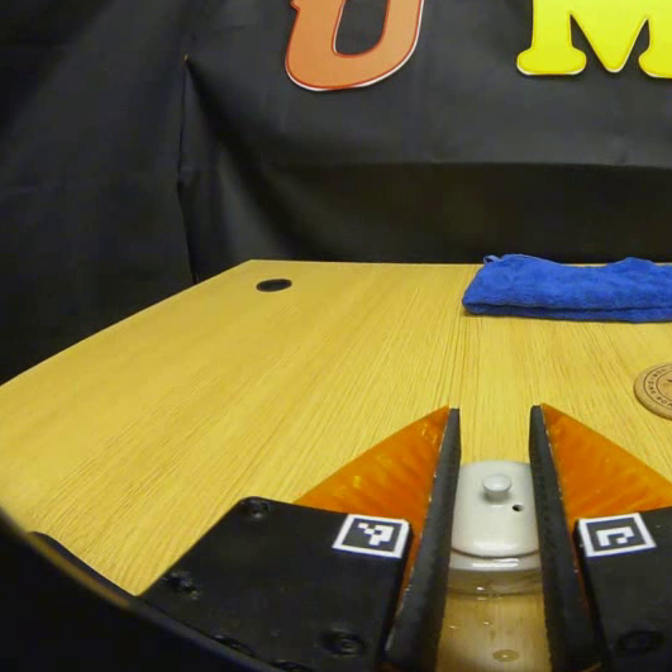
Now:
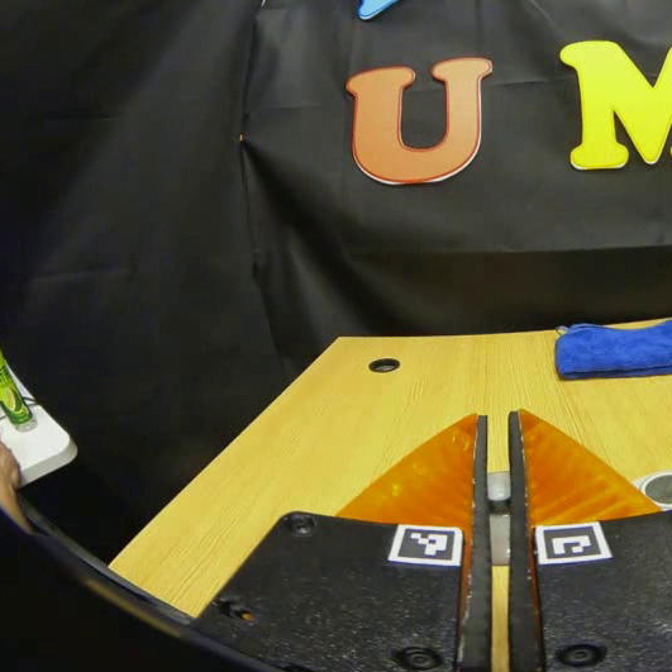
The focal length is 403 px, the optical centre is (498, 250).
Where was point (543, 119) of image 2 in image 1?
[490, 24]
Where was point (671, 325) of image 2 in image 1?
[629, 264]
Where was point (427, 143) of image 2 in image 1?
[360, 49]
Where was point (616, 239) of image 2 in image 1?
[566, 156]
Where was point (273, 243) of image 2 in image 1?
[203, 163]
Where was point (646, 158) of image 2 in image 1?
[607, 66]
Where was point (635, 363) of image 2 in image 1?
[565, 301]
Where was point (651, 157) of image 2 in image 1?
[613, 65]
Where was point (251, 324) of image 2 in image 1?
[171, 248]
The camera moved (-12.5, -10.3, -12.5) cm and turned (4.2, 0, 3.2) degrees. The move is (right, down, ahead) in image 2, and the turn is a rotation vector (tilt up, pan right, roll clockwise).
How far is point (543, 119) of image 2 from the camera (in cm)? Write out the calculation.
Match in image 1: (490, 24)
Lens distortion: too large to triangulate
Estimated depth: about 73.8 cm
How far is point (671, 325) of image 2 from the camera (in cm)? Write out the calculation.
Match in image 1: (629, 264)
Lens distortion: too large to triangulate
Estimated depth: about 65.3 cm
